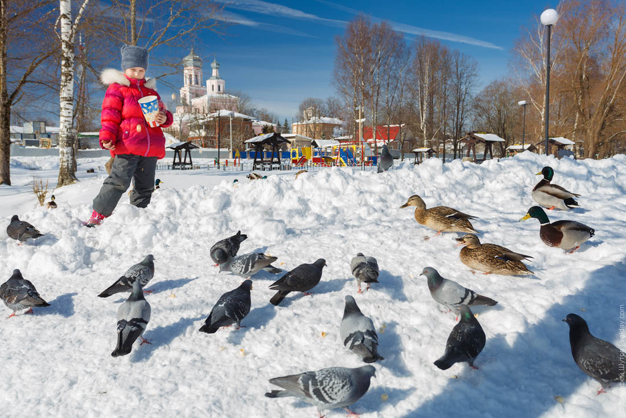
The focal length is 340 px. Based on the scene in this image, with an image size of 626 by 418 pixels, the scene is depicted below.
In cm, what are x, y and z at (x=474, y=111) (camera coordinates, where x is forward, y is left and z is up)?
(5112, -2433, 1463)

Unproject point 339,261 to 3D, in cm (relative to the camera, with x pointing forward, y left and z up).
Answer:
(404, -32, -63)

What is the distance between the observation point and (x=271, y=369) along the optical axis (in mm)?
2377

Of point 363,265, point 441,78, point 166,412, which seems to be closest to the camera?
point 166,412

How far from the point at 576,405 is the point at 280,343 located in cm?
196

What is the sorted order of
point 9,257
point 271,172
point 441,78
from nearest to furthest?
point 9,257 → point 271,172 → point 441,78

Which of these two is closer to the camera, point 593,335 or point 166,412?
point 166,412

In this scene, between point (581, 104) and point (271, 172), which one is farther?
point (581, 104)

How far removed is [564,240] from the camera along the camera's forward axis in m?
4.02

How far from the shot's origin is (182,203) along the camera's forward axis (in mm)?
5527

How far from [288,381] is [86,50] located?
16668mm

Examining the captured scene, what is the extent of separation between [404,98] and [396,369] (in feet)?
113

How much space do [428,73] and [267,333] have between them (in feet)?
114

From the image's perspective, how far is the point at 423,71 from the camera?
107 ft

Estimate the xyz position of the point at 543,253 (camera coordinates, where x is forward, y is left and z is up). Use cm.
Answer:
(409, -279, -54)

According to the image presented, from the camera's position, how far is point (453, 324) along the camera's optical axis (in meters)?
2.83

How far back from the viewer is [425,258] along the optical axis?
13.3 feet

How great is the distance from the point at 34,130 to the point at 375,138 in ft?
243

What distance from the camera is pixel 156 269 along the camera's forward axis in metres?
3.93

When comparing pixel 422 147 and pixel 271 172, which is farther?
pixel 422 147

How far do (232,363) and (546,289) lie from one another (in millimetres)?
2926

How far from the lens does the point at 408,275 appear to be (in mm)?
3645

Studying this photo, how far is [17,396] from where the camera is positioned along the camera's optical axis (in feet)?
7.04
